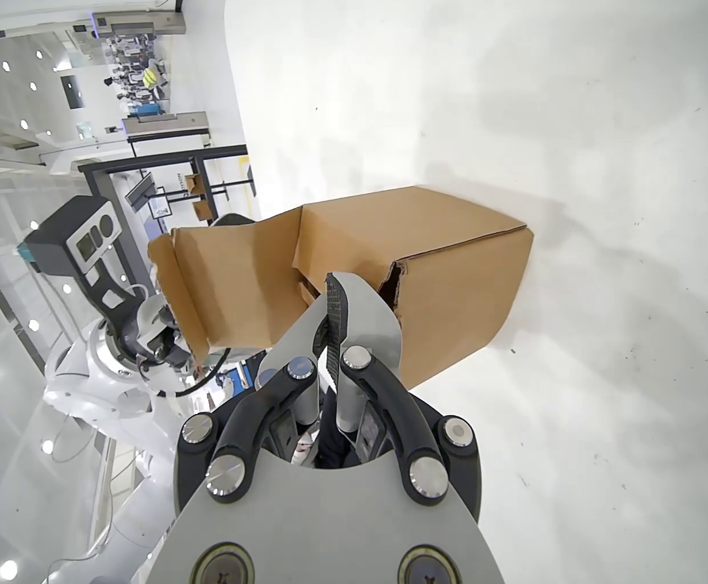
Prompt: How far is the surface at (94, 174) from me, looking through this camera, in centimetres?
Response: 86.9cm

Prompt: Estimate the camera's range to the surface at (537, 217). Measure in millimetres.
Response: 128mm

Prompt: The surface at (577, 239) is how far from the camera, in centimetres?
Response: 11.7cm

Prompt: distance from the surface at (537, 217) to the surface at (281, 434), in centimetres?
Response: 13.8cm

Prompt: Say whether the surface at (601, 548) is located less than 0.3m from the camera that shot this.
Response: Yes

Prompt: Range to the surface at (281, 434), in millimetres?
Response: 77mm

